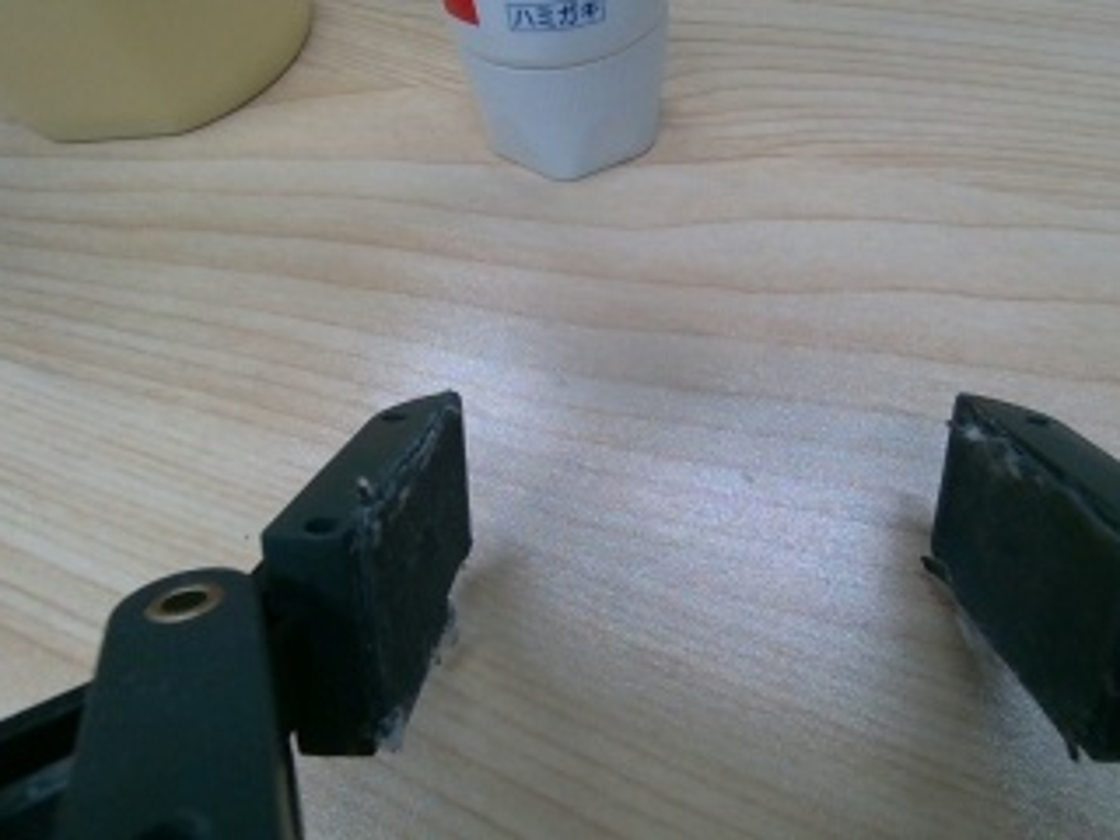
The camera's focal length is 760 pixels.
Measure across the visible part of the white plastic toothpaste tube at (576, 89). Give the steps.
True size ≈ 3.3 cm
Endpoints: (474, 89), (659, 89)
Size in the image = 659 - 474 = 185 px
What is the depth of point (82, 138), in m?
0.16
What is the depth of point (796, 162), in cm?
14.4
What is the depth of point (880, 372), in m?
0.12
